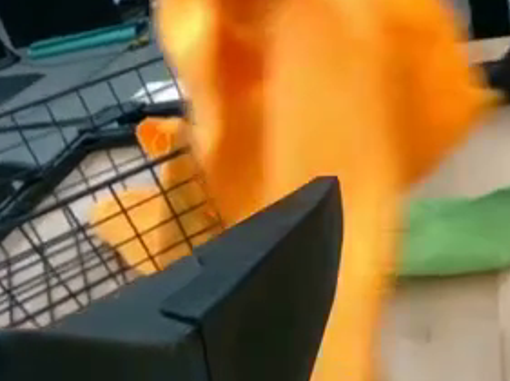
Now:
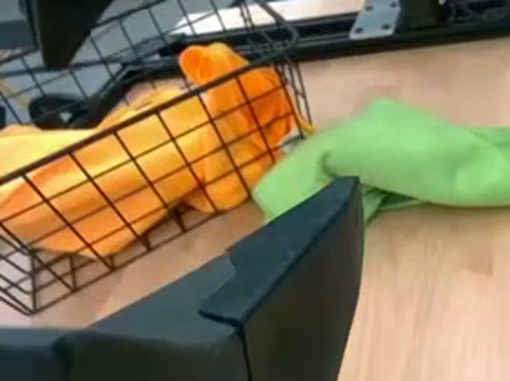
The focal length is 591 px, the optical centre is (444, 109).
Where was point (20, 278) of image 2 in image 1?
out of view
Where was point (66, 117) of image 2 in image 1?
[17, 185]
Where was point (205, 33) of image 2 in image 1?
[164, 102]
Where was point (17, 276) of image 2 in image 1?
out of view
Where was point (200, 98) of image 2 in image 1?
[153, 170]
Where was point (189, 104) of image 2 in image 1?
[143, 175]
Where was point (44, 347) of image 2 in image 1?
on the gripper
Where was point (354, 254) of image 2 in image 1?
on the gripper
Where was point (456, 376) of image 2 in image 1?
out of view
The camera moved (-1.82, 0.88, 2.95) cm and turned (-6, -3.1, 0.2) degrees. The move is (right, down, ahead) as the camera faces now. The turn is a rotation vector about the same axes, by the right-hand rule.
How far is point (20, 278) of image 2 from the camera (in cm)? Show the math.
Same point in image 1: out of view, so can't triangulate
Depth ≈ 47.4 cm
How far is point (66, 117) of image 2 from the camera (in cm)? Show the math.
Same point in image 1: (17, 185)
Lens distortion: too large to triangulate
Depth ≈ 64.8 cm
